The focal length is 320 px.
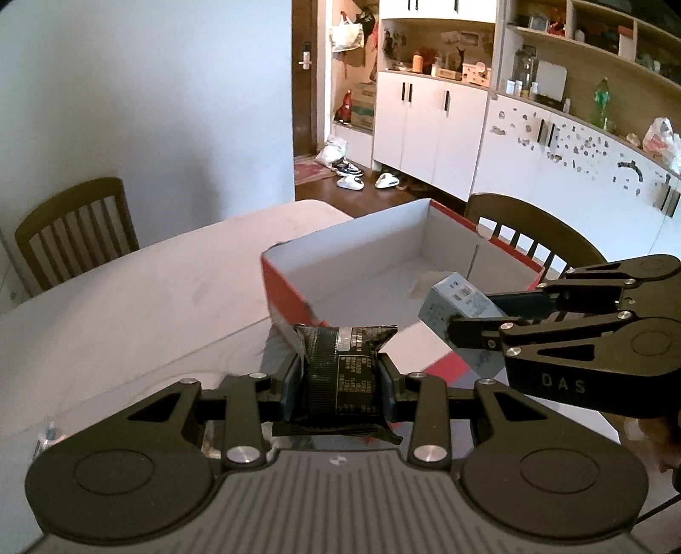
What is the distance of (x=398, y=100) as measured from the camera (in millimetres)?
2279

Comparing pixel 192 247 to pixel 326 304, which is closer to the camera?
pixel 326 304

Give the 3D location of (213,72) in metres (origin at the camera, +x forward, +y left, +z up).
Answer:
(0.876, 0.427, 0.735)

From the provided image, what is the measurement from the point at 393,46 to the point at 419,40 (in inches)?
10.70

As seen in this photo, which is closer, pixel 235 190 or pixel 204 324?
pixel 204 324

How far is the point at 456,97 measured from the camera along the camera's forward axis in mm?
1811

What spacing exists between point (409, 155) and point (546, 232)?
2028 mm

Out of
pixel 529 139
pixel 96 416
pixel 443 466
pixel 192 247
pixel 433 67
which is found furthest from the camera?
pixel 433 67

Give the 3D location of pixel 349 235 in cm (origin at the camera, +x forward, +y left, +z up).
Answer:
(38.3, -1.6, 5.7)

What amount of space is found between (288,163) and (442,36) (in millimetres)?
1889

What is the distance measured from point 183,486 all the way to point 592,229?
1.932 meters

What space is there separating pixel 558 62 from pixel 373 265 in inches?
79.45

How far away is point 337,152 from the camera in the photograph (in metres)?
2.876

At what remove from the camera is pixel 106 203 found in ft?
2.979

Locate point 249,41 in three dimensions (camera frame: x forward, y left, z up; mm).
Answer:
(866, 310, 858)

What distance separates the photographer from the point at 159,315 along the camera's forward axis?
0.411m

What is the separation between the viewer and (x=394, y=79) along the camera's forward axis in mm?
2211

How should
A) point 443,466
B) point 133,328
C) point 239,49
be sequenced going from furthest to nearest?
point 239,49 > point 133,328 > point 443,466

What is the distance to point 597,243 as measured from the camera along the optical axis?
1299 millimetres

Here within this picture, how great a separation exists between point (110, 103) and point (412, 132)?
215.8cm

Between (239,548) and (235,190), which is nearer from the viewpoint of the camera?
(239,548)

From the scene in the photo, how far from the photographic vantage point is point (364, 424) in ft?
0.360

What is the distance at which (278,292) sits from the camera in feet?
1.122
